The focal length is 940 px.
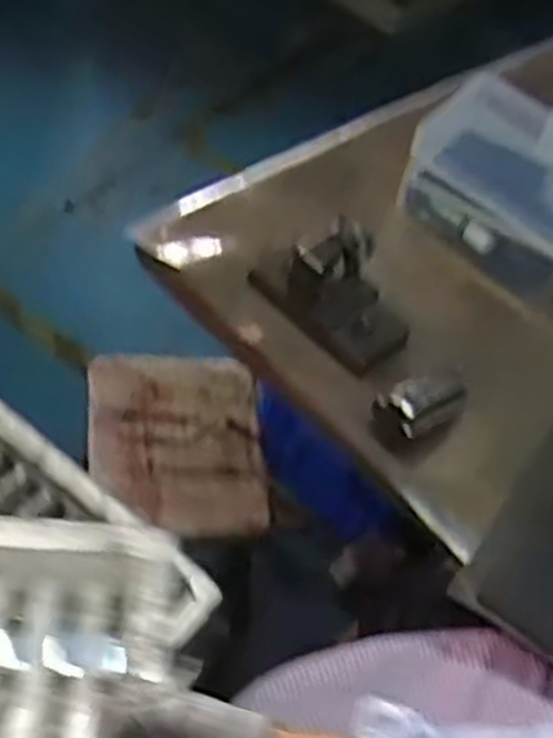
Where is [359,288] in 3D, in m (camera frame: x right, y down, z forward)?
(0.067, -0.062, 0.793)

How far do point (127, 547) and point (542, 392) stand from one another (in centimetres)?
39.8

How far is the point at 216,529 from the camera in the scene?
45.65 inches

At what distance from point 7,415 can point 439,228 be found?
17.57 inches

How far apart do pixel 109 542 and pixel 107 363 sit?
2.226 feet

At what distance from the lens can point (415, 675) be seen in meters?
0.71

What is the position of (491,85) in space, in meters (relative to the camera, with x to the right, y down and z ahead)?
(0.205, -0.266, 0.972)

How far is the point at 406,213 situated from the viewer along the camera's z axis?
36.66 inches

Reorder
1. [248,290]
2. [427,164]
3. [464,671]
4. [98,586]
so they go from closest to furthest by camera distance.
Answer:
1. [98,586]
2. [464,671]
3. [248,290]
4. [427,164]

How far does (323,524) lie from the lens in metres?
1.74

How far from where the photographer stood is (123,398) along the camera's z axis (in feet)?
4.16

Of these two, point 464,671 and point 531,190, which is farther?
point 531,190

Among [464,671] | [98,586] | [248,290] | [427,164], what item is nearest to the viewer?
[98,586]

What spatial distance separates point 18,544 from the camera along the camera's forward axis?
0.62 m

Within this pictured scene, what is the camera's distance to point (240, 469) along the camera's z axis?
1188mm

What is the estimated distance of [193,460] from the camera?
1193 millimetres

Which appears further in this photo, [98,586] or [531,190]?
[531,190]

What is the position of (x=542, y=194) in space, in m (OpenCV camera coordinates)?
(0.251, -0.161, 0.949)

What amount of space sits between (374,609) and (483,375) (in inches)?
14.17

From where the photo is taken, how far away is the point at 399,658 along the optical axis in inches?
28.38

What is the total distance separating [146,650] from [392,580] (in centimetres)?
49.5

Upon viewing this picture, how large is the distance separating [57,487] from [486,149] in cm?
51.3
